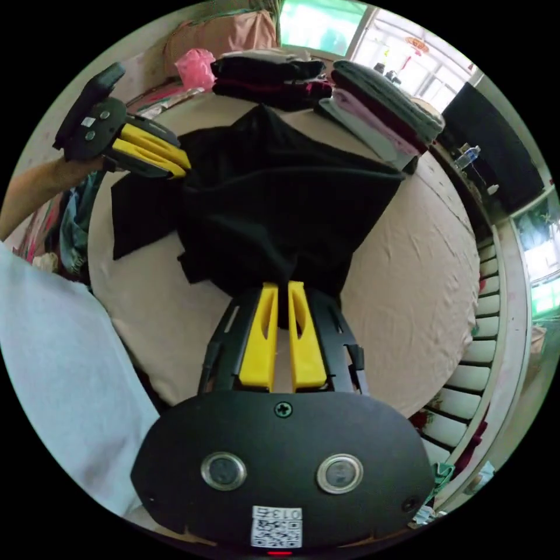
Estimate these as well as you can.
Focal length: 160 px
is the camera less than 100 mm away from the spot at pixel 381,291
no
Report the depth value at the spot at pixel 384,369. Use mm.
242 mm
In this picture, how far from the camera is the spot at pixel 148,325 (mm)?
206 mm
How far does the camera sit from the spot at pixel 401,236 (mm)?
299 mm
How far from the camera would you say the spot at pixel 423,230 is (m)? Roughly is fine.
0.32 m
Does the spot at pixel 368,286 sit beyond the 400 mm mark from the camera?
no
